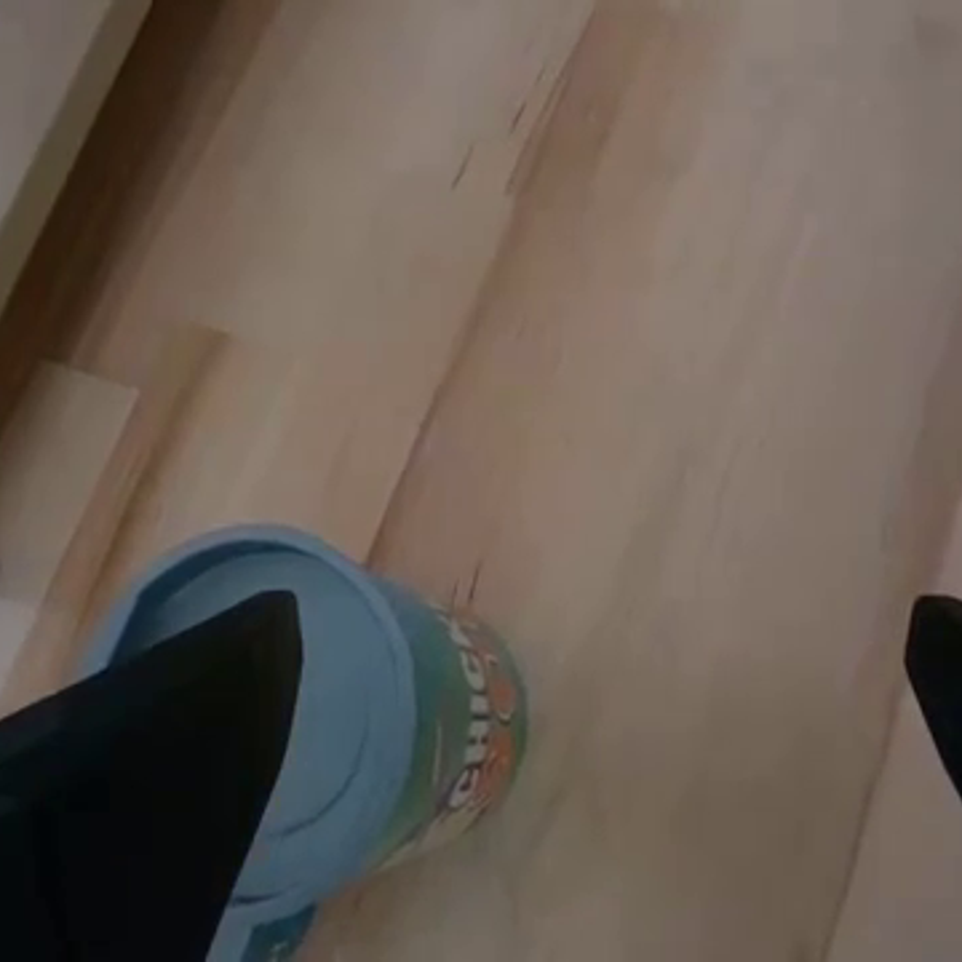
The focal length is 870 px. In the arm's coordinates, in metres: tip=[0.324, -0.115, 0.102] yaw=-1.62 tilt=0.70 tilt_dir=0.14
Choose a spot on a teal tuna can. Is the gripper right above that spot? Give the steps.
Teal tuna can: pixel (410, 717)
Going straight down, the gripper lands at: (658, 716)
Gap right in the image ~ -0.037 m
Gap up in the image ~ -0.006 m
Image right, in the arm's axes = (cos(yaw), sin(yaw)) = (cos(-1.62), sin(-1.62)) = (-0.049, -0.999)
Image up, in the arm's axes = (-sin(yaw), cos(yaw)) = (0.999, -0.049)
Move = gap right * image right + gap up * image up = -0.037 * (-0.049, -0.999) + (-0.006) * (0.999, -0.049) = (-0.004, 0.037) m
New position = tip + move = (0.324, -0.115) + (-0.004, 0.037) = (0.320, -0.078) m
Distance to move = sqrt((-0.004)**2 + 0.037**2) = 0.037 m
Lined up (within 0.02 m)? 0.037 >= 0.02, so no
